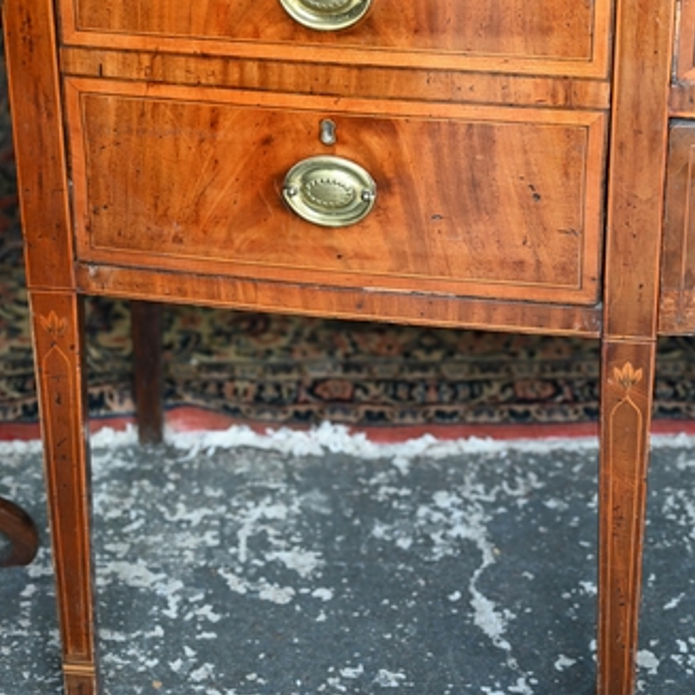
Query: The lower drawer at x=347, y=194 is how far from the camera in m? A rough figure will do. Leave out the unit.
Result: 2.3
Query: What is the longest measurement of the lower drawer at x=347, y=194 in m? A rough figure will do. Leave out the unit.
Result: 0.5
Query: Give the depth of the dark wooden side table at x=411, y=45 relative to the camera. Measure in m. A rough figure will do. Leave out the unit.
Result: 2.3
